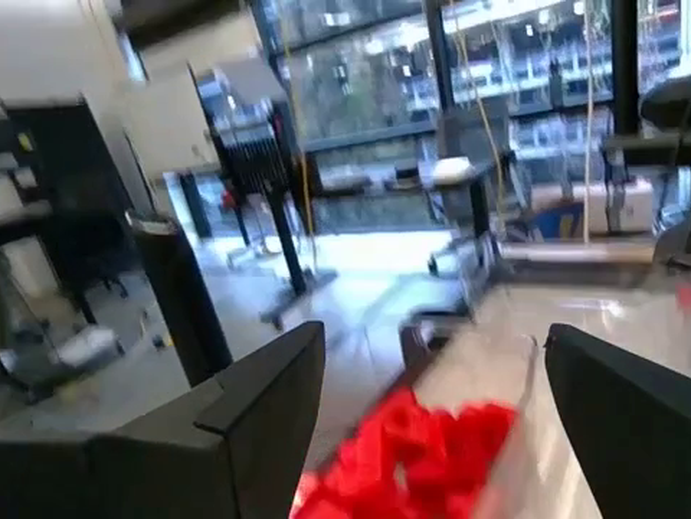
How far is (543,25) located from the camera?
8.618 ft

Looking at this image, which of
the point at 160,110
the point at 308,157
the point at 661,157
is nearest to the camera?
the point at 661,157

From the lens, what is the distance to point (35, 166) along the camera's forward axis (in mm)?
2535

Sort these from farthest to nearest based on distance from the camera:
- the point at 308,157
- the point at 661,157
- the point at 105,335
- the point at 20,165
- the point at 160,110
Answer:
the point at 160,110 > the point at 105,335 > the point at 20,165 > the point at 308,157 > the point at 661,157

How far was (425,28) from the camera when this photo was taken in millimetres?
2950

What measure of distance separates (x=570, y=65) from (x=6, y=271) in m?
3.465

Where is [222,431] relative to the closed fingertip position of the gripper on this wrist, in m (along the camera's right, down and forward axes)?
(-0.034, 0.002, -0.047)

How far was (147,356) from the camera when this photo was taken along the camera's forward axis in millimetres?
2711

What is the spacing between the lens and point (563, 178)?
2877 mm

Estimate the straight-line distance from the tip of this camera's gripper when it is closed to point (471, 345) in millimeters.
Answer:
491

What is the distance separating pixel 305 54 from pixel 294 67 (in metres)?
0.129

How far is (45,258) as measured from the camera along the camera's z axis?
2.920 meters

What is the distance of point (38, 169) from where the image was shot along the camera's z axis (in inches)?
100.20

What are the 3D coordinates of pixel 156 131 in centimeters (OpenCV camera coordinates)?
(-133.3, -90.2, 340.5)

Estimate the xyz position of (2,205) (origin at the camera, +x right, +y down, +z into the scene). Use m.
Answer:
(-1.700, -0.267, 2.431)

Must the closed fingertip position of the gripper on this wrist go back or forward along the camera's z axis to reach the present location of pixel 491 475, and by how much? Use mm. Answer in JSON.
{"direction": "forward", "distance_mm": 231}

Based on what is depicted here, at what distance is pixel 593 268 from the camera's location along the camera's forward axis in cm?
68.3

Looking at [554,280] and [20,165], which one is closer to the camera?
[554,280]

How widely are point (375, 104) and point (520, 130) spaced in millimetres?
1015

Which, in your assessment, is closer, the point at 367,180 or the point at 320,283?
the point at 367,180

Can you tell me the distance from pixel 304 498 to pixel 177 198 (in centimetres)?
401.1

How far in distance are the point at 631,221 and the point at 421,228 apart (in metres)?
1.379

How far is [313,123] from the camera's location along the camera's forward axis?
3505 mm

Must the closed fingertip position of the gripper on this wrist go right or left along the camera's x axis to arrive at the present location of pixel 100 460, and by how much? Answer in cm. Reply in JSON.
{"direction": "left", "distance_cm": 3.8}

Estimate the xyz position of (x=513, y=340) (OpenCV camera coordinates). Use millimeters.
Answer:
(207, 100, 559)

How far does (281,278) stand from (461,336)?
9.486ft

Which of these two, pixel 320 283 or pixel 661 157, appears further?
pixel 320 283
